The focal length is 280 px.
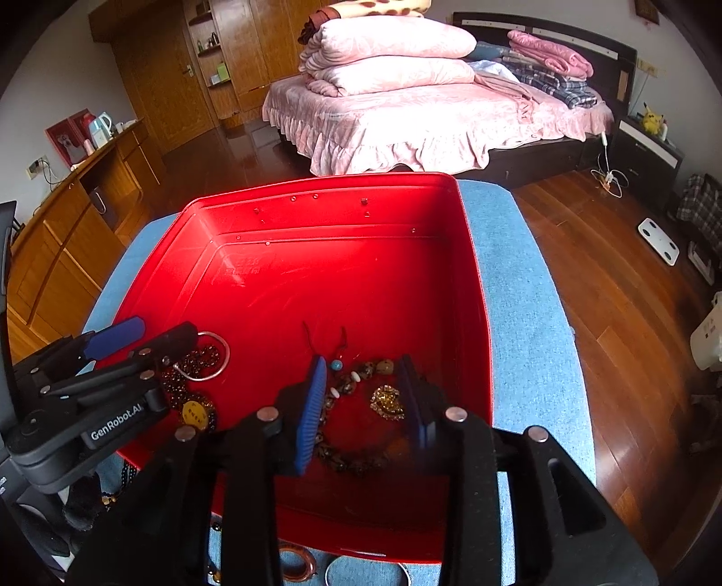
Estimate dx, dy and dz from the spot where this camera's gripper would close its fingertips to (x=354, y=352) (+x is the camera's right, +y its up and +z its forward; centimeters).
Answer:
(-0.6, -0.2, 5.7)

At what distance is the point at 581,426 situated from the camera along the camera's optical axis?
127 mm

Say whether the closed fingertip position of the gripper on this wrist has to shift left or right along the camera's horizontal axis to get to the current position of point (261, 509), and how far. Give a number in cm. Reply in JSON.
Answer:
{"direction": "left", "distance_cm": 2.2}

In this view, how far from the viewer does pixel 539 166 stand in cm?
103.6

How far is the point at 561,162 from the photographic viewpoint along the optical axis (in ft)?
3.524

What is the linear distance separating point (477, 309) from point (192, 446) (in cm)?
12.6

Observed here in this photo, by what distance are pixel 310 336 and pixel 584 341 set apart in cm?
85.1

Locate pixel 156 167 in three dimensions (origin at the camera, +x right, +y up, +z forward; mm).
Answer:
(-1684, 1046, 1619)

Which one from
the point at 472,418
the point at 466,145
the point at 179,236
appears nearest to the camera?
the point at 472,418

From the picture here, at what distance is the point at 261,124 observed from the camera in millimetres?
2516

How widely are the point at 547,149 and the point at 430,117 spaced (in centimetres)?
72.2

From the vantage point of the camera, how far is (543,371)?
0.157 m

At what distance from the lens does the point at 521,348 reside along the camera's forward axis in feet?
0.556

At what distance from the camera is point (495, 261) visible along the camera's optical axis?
0.219m

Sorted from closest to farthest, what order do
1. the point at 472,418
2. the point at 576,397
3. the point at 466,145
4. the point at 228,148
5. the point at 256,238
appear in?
the point at 472,418 → the point at 576,397 → the point at 256,238 → the point at 466,145 → the point at 228,148

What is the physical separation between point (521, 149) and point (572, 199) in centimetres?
43.7

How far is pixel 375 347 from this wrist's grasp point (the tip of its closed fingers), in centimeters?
5.8

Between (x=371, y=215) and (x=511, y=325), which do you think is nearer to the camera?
(x=511, y=325)

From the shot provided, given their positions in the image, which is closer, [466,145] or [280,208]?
[280,208]

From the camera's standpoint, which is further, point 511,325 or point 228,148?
point 228,148

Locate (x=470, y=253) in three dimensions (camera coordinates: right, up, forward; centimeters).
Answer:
(5.8, 2.2, 13.8)

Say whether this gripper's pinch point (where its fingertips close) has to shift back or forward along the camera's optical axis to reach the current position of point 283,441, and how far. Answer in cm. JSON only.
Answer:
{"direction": "back", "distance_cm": 6.0}

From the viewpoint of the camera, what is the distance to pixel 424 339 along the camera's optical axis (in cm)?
18.6

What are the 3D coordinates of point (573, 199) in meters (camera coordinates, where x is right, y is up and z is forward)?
(1.073, 0.488, 1.039)

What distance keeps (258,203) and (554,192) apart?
1428 millimetres

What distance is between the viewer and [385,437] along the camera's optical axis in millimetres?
146

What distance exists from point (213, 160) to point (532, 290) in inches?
104.69
